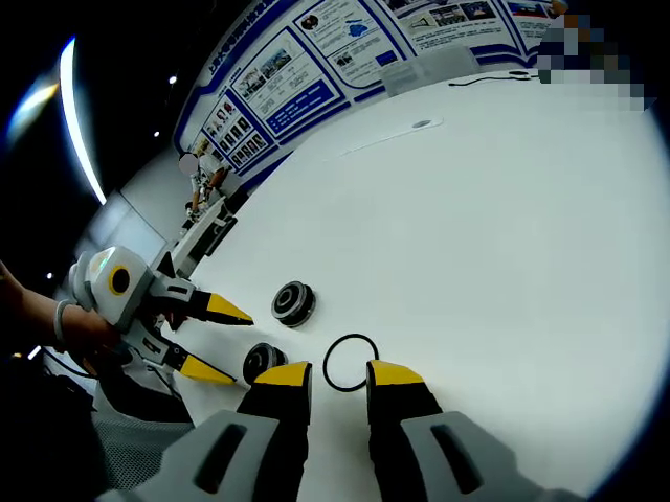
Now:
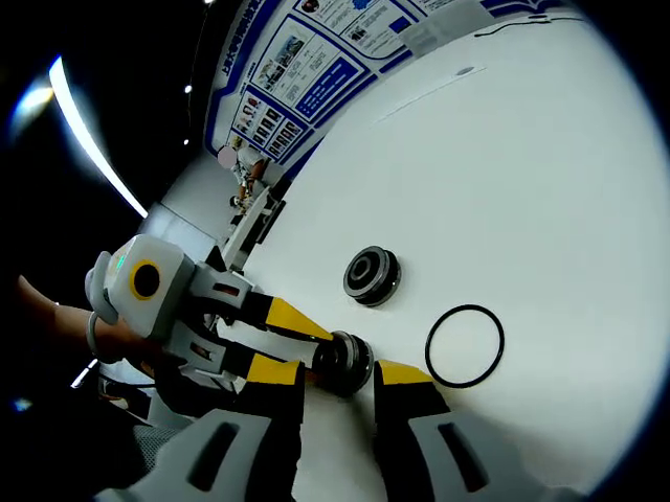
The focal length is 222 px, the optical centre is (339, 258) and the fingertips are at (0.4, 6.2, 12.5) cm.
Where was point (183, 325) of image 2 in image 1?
[139, 322]
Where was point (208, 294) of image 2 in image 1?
[165, 294]
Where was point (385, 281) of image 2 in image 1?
[301, 309]
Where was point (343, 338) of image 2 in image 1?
[267, 348]
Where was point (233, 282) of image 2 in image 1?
[182, 284]
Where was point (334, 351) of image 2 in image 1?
[259, 358]
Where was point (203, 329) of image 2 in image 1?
[153, 329]
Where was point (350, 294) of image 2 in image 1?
[275, 316]
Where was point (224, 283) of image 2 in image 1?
[176, 285]
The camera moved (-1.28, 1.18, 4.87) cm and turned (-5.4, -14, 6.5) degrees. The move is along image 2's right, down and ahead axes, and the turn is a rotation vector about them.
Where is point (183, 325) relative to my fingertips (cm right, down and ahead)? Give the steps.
Match in image 1: (139, 322)
Lens distortion: too large to triangulate
Estimated depth ≈ 13.5 cm
Right of the camera ≈ -12.0 cm
Down from the camera ≈ 5.2 cm
From the fingertips = (right, down, depth) - fingertips = (-12.0, 5.2, 13.5) - (0.4, 6.2, 12.5) = (-12.4, -1.0, 1.0) cm
Between the fingers? no
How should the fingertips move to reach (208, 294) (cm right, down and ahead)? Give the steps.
Match in image 1: (165, 294)
Lens distortion: too large to triangulate
Estimated depth ≈ 14.9 cm
Right of the camera ≈ -10.1 cm
Down from the camera ≈ 2.8 cm
From the fingertips = (right, down, depth) - fingertips = (-10.1, 2.8, 14.9) - (0.4, 6.2, 12.5) = (-10.5, -3.4, 2.4) cm
Between the fingers? no
